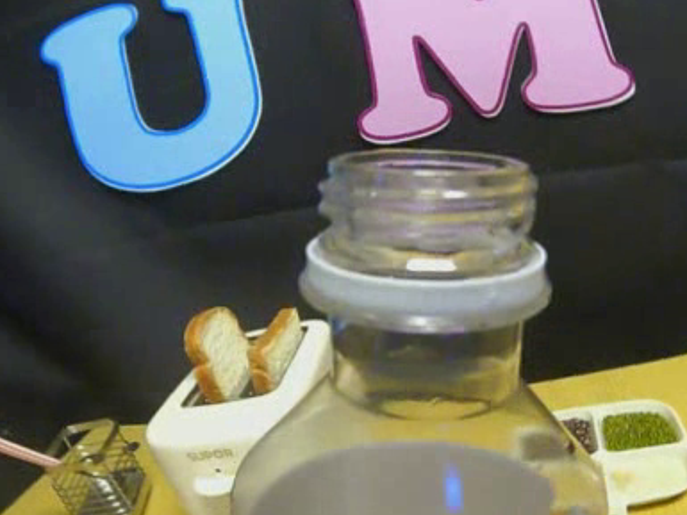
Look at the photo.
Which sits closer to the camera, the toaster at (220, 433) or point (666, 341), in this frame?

toaster at (220, 433)

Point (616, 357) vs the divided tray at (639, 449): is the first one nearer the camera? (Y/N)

N.

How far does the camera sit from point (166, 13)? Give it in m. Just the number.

0.675

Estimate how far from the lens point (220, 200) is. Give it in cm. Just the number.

71.5

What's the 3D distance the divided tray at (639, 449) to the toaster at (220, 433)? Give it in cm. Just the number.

32.9

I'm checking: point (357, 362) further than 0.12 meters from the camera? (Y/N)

N.

